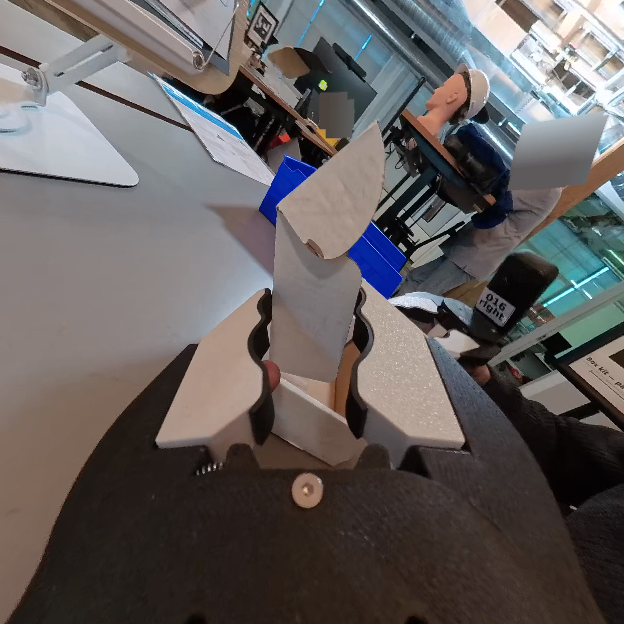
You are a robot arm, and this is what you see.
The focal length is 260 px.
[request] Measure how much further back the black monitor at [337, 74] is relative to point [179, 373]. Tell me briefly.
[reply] 4892 mm, approximately.
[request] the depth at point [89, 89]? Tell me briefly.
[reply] I'd say 357 mm.
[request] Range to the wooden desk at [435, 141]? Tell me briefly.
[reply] Approximately 1418 mm.
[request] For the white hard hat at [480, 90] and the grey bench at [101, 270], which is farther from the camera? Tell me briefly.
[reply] The white hard hat is the farther one.
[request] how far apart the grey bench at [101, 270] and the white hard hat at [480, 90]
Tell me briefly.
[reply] 1984 mm or so.
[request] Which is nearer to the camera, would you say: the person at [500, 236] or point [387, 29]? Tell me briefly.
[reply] That would be the person at [500, 236].
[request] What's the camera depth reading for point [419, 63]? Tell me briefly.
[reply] It's roughly 4955 mm from the lens.
